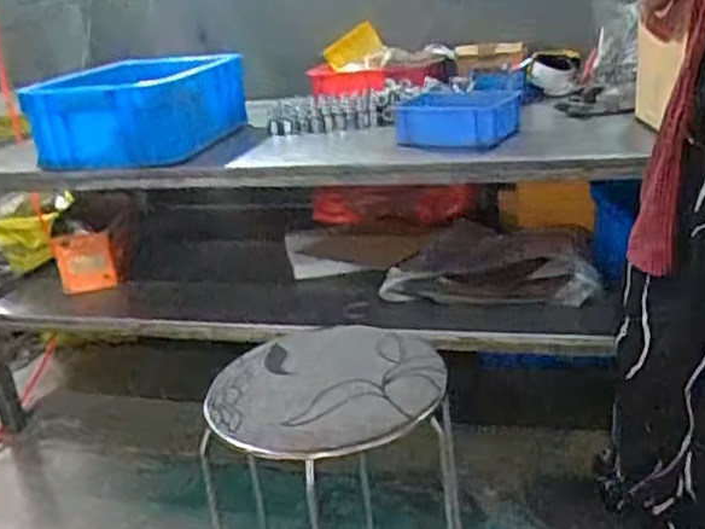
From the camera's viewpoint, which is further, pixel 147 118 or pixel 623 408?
pixel 147 118

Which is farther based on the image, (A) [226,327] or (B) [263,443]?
(A) [226,327]

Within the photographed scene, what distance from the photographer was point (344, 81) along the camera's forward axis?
1.959 metres

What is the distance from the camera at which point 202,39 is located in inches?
97.42

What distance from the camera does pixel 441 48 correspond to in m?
1.835

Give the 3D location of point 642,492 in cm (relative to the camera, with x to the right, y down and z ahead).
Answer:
(44.3, 34.8, 114.0)

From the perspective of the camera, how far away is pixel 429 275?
4.863ft

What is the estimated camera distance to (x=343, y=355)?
0.980 m

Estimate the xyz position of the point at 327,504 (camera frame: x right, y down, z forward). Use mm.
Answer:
(-44, 434, 1384)

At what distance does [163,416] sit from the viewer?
1875 millimetres

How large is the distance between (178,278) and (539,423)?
3.025 feet

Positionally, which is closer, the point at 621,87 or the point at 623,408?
the point at 623,408

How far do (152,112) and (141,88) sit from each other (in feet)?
0.163

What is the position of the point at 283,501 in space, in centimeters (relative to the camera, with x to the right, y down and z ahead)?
(-12.2, 41.7, 135.0)

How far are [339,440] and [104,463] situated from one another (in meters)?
1.136

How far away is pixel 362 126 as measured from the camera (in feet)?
5.506

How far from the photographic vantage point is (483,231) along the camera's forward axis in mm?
1757

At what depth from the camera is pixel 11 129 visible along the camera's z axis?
7.127ft

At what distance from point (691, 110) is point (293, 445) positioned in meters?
0.608

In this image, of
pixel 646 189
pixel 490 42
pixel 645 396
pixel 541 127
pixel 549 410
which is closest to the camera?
pixel 646 189

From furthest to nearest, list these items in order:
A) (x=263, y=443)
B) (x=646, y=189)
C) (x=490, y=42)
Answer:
(x=490, y=42) → (x=646, y=189) → (x=263, y=443)

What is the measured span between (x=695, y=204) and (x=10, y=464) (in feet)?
5.244

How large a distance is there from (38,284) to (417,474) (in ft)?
3.528
